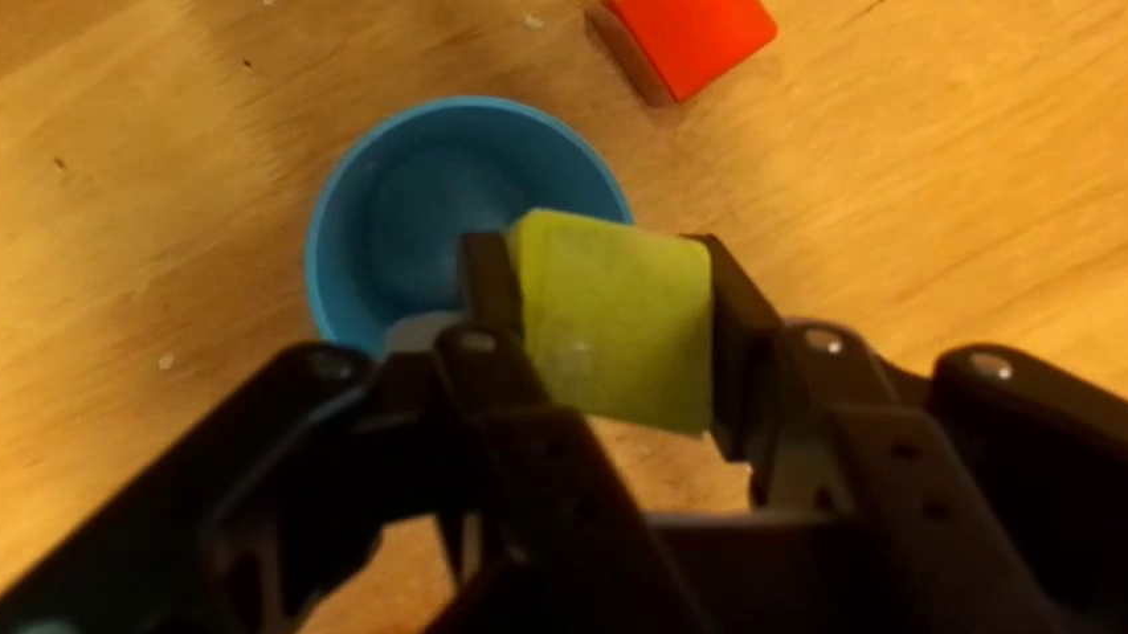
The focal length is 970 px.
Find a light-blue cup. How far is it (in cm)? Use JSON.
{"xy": [392, 229], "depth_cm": 30.9}
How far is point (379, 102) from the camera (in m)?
0.327
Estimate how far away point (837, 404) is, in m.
0.107
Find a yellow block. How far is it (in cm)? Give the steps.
Location: (624, 347)
Edge pixels: (610, 221), (610, 418)
Span in the image = 418 - 221 = 197 px
Real span ≈ 3.1 cm
Depth = focal length × real span / span in the image = 970 × 3.1 / 197 = 15.3 cm
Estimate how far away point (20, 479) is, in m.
0.331
